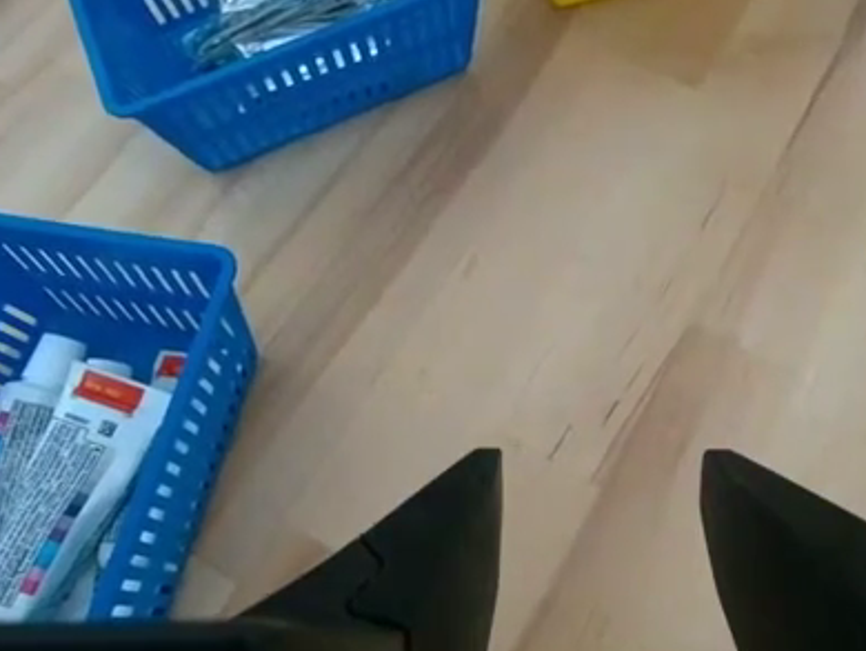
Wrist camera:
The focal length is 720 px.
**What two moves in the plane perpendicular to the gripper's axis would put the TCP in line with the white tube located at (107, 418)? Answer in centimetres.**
left 15, down 4

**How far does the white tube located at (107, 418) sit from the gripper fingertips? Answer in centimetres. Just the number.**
19

